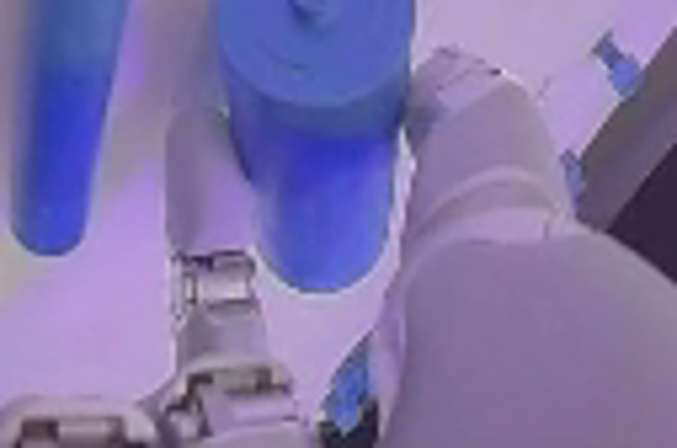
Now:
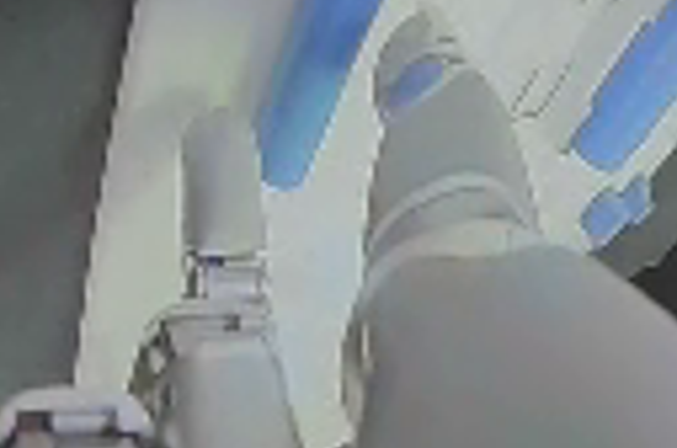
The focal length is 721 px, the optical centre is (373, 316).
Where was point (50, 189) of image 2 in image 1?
out of view
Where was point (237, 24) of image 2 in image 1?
out of view
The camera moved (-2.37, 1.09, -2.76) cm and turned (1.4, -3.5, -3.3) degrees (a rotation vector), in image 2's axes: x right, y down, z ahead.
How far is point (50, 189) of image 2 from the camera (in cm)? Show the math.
In image 1: out of view, so can't triangulate
Estimated depth ≈ 13.0 cm
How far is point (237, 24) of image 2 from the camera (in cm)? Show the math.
In image 1: out of view, so can't triangulate
Estimated depth ≈ 12.5 cm
